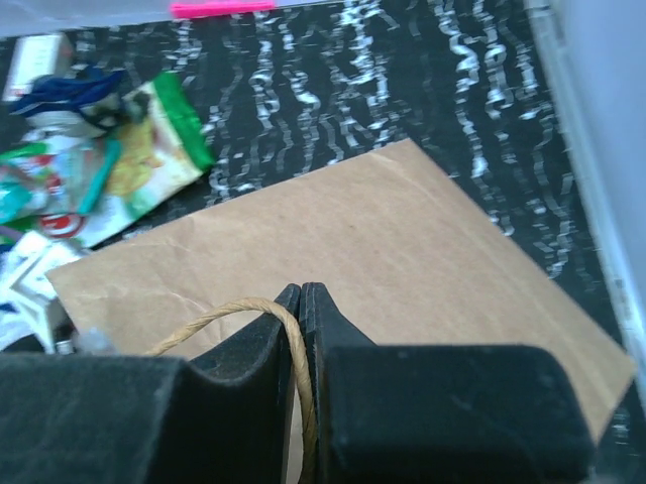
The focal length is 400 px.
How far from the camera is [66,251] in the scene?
0.26 meters

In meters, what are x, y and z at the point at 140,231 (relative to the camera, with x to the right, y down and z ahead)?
(-0.223, -0.018, 0.483)

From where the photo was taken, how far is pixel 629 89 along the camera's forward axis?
44.3 centimetres

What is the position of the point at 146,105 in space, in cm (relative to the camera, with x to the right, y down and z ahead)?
(-22.5, -17.9, 50.1)

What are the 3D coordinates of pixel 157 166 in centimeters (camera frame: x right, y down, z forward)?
(-20.0, -9.5, 47.6)

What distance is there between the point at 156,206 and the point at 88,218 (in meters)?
0.09

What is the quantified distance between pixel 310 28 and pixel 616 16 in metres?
0.38

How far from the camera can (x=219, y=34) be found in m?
0.59

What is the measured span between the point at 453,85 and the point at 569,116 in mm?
148

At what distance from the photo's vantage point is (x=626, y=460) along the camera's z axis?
1.183 ft

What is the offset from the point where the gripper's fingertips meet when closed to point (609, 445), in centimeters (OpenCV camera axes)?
(27.4, 16.9, 21.7)

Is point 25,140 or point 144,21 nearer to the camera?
point 25,140

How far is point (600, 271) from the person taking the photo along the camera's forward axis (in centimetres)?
42.0

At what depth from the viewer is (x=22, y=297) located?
0.25 meters

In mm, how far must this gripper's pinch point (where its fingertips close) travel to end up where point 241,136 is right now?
414

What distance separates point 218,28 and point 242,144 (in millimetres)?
217

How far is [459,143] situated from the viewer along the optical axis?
0.49m

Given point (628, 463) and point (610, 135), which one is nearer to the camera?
point (628, 463)

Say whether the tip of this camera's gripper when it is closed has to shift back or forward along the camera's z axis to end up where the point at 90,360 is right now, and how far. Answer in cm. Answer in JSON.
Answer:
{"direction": "back", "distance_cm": 11.6}

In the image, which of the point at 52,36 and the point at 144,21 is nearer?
the point at 52,36

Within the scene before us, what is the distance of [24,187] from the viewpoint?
45.9 centimetres

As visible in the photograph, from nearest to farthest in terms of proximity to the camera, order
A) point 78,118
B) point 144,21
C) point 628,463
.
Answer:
point 628,463, point 78,118, point 144,21

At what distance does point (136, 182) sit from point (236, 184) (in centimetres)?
12.1

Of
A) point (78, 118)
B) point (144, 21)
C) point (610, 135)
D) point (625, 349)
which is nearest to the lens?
point (625, 349)

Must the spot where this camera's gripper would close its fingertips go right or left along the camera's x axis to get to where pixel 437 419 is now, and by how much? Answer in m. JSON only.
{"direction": "right", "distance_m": 0.017}

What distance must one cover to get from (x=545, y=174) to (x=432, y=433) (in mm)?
511

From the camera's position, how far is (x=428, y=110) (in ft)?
1.67
